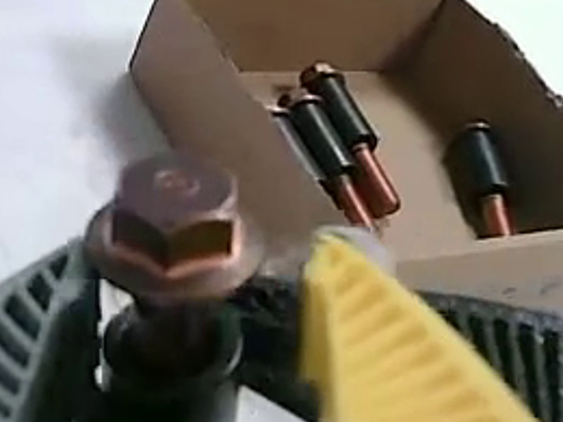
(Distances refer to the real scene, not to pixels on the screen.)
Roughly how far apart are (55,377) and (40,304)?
0.010 m

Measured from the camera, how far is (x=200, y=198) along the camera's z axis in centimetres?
11.2

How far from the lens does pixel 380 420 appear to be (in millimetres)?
91

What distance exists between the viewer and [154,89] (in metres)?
0.355

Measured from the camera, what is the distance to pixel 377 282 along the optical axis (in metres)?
0.111

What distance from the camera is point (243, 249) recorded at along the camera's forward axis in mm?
117

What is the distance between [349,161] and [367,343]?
25.8 cm

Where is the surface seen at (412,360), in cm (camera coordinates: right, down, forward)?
(1.3, 1.4, 9.9)

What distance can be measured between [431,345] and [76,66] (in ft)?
0.943

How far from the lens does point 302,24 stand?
15.56 inches

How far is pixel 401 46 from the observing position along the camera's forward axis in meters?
0.439

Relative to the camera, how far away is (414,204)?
381 millimetres

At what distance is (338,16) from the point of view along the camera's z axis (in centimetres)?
40.3

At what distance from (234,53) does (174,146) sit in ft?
0.188

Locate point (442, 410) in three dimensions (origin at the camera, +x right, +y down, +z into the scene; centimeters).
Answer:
(1.4, 1.8, 9.3)

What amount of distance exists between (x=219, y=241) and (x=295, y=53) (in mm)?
299

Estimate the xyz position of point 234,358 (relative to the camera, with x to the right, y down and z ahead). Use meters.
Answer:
(-0.006, 0.019, 0.127)
